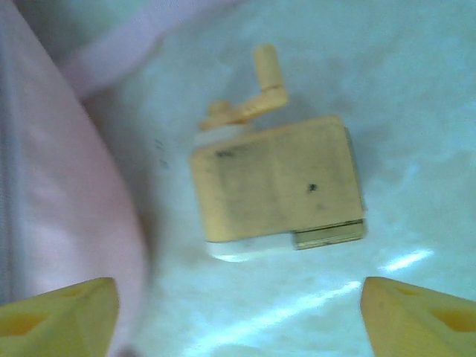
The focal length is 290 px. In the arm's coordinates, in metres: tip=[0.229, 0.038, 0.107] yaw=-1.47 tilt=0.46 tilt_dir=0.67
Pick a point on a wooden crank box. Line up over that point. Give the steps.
Wooden crank box: pixel (279, 187)
Going straight down, the gripper lands at: (265, 248)
Gap right in the image ≈ 0.006 m
Gap up in the image ≈ 0.030 m
Image right, in the arm's axes = (cos(yaw), sin(yaw)) = (cos(-1.47), sin(-1.47)) = (0.101, -0.995)
Image up, in the arm's axes = (-sin(yaw), cos(yaw)) = (0.995, 0.101)
Move = gap right · image right + gap up · image up = 0.006 · (0.101, -0.995) + 0.030 · (0.995, 0.101) = (0.030, -0.003) m
Target = tip + move = (0.229, 0.038) + (0.030, -0.003) = (0.259, 0.035) m
Length of the move = √(0.030² + (-0.003)²) = 0.030 m
Lined up to begin with (within 0.02 m)? 0.030 ≥ 0.02, so no
